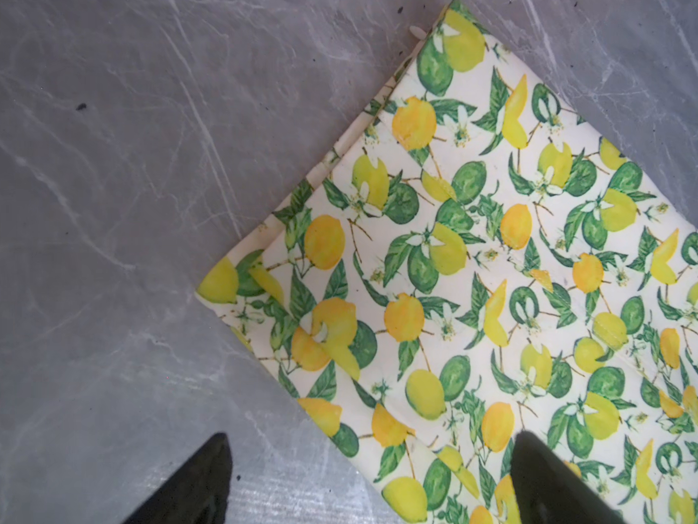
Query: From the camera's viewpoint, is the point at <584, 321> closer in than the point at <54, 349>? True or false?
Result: false
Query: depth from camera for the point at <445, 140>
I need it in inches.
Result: 6.8 inches
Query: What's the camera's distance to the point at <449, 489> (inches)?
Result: 6.6 inches
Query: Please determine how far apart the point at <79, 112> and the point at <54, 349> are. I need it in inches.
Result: 3.8 inches
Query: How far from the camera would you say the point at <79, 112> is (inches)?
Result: 6.2 inches
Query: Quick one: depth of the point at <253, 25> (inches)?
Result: 6.8 inches
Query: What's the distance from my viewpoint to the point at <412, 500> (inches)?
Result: 6.4 inches
